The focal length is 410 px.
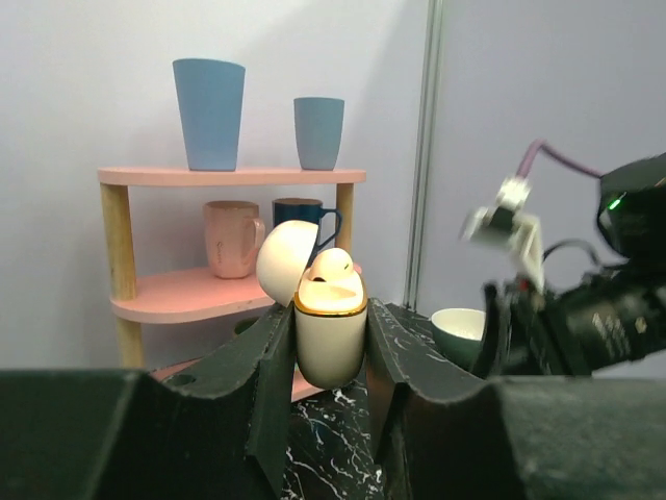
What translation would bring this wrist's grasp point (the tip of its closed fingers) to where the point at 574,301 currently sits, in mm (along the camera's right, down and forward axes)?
(165, 13, 124)

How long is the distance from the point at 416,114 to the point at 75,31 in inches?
28.38

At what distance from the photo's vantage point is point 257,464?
0.07 metres

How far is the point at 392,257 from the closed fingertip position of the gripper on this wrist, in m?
0.94

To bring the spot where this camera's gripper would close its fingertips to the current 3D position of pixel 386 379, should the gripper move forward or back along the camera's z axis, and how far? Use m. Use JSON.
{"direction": "back", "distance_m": 0.070}

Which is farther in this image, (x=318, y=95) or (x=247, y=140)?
(x=318, y=95)

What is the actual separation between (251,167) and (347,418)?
433mm

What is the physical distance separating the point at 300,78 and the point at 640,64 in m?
0.58

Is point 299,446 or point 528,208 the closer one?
point 299,446

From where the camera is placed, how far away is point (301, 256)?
0.386 ft

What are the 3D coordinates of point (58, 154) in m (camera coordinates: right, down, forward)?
(-0.387, -0.139, 0.563)

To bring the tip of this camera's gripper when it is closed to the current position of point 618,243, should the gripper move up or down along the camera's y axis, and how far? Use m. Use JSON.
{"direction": "up", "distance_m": 0.026}

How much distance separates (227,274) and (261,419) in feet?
1.85

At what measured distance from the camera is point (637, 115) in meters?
0.68

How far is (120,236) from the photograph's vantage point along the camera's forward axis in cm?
49.9

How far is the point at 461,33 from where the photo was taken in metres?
0.91

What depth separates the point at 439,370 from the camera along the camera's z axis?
0.08 m

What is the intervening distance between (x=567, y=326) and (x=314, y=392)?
0.47 m

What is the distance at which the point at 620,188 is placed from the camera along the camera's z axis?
0.25 meters

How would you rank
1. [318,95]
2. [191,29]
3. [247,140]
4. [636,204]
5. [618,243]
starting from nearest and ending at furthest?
[636,204]
[618,243]
[191,29]
[247,140]
[318,95]

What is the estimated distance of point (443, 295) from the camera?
3.435 feet

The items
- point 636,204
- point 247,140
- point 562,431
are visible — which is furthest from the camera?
point 247,140

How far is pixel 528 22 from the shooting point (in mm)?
793

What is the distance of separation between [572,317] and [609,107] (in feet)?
2.05

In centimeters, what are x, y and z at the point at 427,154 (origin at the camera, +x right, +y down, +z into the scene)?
(23.3, -25.0, 102.1)

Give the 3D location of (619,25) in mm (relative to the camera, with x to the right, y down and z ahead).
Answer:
(481, -385, 678)
